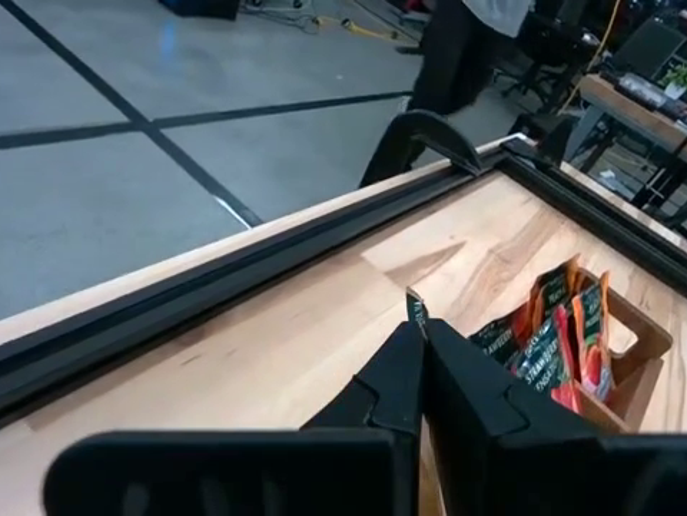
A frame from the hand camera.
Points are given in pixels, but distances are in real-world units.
**how far apart the point at [631, 103] and the point at [27, 105]**
1.97 m

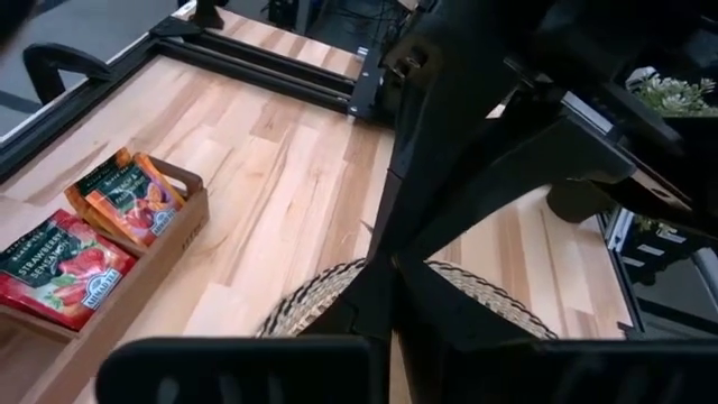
**how far apart the point at [54, 348] and the point at [221, 279]**
0.13 m

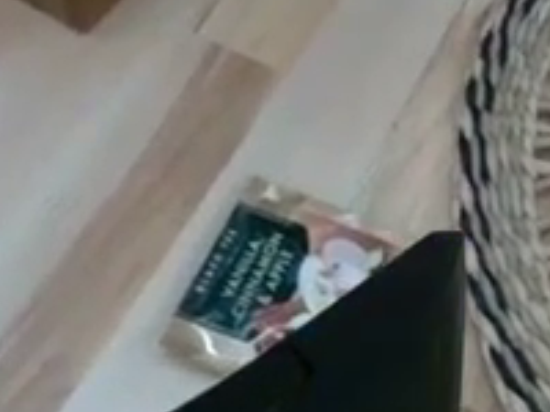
**how far apart the point at [301, 402] and the point at [136, 199]**
0.24 m

